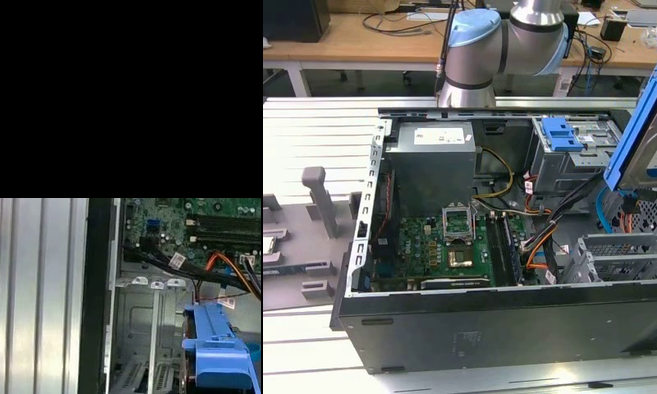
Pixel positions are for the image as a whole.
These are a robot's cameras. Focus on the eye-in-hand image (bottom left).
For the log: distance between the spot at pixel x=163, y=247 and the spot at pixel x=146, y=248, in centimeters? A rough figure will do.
~5 cm
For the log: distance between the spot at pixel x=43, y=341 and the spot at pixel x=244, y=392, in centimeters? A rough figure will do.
~45 cm
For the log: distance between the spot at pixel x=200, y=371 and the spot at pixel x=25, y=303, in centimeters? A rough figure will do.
~45 cm
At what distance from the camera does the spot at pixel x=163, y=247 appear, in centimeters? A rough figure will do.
~47 cm
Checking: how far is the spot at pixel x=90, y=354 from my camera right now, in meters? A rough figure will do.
~0.34 m
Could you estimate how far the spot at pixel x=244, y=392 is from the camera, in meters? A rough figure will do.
~0.11 m
